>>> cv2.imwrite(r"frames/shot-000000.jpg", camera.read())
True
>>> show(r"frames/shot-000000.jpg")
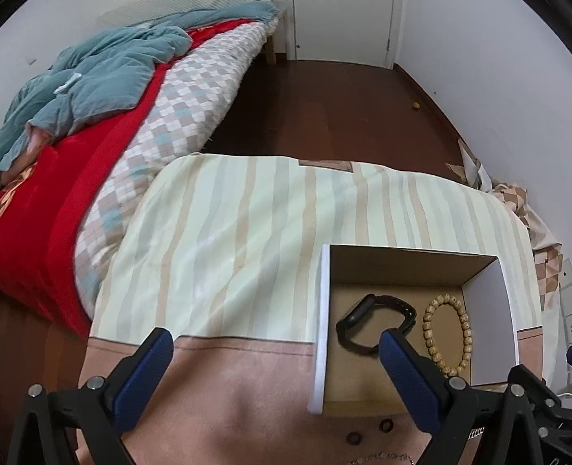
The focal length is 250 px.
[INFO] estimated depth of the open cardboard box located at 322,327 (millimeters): 149
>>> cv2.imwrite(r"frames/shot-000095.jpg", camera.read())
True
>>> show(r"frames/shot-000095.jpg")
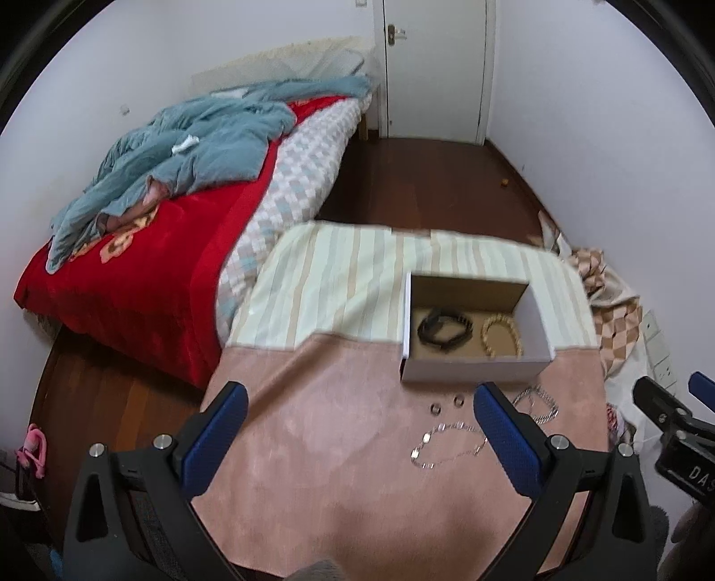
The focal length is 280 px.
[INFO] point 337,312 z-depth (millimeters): 362
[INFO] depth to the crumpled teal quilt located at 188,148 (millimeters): 596
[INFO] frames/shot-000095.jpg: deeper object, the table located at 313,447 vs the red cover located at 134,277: red cover
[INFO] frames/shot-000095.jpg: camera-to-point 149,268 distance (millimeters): 405
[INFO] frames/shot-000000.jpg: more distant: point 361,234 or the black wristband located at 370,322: point 361,234
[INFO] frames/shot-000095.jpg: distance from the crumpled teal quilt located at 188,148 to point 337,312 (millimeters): 711
